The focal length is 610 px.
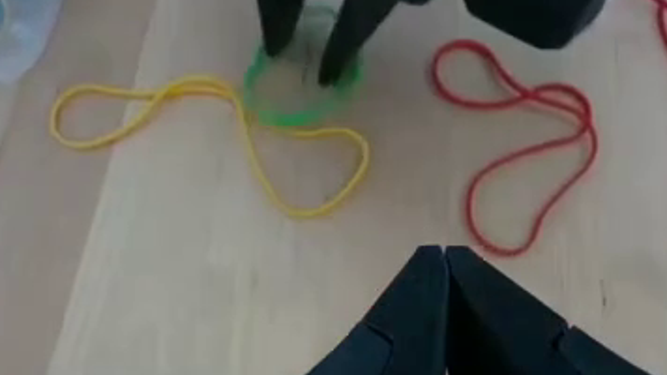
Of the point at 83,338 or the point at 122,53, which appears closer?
the point at 83,338

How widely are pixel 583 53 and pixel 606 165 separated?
0.056m

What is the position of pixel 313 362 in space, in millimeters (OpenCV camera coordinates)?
(-7, 63, 221)

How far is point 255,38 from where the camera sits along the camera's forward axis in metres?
0.275

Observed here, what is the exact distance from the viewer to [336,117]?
0.850 ft

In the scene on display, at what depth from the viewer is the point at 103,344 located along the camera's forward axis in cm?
22.6

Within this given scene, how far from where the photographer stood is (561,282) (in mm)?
229

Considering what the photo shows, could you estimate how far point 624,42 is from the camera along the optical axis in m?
0.270

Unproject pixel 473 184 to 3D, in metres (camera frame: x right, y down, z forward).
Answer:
(0.057, -0.001, 0.245)

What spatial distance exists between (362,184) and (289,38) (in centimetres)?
7.6

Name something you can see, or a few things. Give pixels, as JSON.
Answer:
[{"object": "red band", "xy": [525, 154]}, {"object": "green band", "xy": [298, 109]}]

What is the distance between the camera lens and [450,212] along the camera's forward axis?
241 millimetres

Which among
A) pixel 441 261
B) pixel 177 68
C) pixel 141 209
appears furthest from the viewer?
pixel 177 68

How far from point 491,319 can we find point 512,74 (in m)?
0.210

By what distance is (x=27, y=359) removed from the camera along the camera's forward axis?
0.224 meters

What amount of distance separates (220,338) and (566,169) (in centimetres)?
15.3

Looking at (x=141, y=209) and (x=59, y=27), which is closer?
(x=141, y=209)

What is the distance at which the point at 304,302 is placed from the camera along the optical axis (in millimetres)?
229
